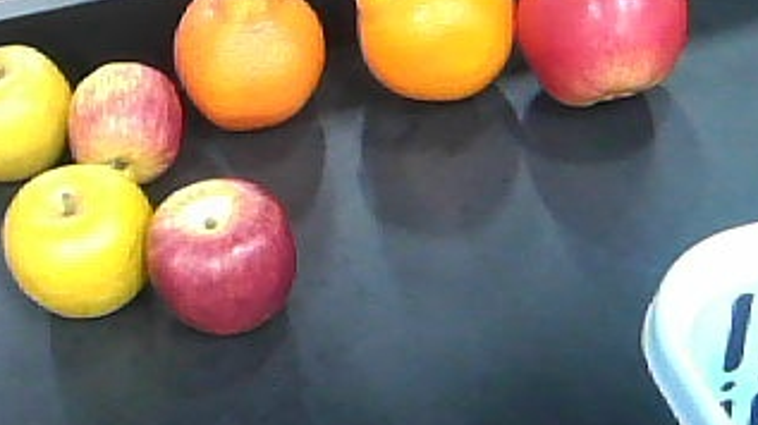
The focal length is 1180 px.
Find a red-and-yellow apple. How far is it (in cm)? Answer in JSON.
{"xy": [125, 108], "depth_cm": 67.6}
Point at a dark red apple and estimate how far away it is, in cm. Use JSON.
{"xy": [603, 13], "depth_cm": 65.0}
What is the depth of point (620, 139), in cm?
69.0
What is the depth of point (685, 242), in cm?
62.9
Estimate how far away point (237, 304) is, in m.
0.591
